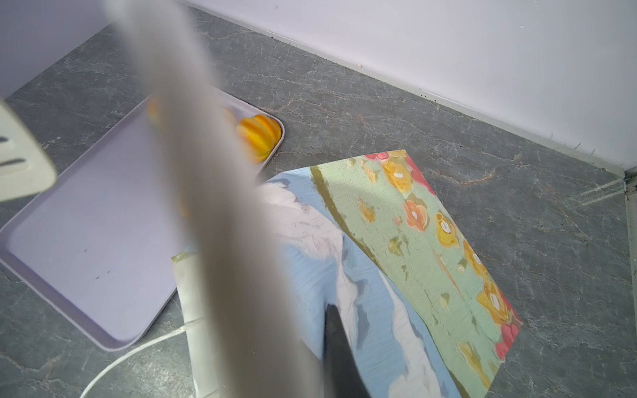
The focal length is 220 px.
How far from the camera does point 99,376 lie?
10.60 inches

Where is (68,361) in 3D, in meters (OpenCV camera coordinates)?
(-0.309, 0.195, 0.275)

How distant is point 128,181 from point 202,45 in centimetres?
33.0

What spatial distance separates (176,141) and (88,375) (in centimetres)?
31.8

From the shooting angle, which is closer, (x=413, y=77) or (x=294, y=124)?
(x=294, y=124)

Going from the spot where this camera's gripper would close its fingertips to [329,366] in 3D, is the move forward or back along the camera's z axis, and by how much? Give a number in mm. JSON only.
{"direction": "back", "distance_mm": 31}

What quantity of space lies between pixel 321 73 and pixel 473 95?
31.2 cm

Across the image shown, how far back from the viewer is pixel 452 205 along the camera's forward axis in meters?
0.372

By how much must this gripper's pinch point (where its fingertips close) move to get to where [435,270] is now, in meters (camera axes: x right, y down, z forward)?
(0.110, 0.020, 0.118)

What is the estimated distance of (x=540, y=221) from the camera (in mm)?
366

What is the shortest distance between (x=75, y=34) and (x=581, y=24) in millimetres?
990

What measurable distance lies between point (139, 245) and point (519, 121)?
70.4 cm

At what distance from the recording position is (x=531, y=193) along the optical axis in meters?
0.385

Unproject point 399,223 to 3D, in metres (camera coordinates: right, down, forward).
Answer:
(0.075, 0.029, 0.215)

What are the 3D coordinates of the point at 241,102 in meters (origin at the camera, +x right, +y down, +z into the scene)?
(-0.151, -0.158, 0.426)

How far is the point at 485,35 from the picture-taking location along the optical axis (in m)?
0.375

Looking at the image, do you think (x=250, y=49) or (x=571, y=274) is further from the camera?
(x=250, y=49)

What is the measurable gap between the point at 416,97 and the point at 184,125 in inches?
18.04

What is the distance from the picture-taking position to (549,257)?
343 mm

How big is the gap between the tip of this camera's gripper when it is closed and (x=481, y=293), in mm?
215

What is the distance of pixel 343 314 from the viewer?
0.301 ft

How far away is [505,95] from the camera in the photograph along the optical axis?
0.428 meters

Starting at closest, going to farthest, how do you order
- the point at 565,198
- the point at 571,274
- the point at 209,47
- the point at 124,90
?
the point at 571,274, the point at 565,198, the point at 124,90, the point at 209,47

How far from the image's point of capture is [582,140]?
427mm

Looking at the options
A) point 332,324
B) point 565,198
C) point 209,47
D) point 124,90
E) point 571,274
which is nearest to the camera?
point 332,324

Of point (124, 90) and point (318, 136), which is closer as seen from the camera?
point (318, 136)

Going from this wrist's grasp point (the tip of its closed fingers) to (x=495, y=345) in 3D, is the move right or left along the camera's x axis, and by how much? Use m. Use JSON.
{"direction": "right", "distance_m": 0.167}
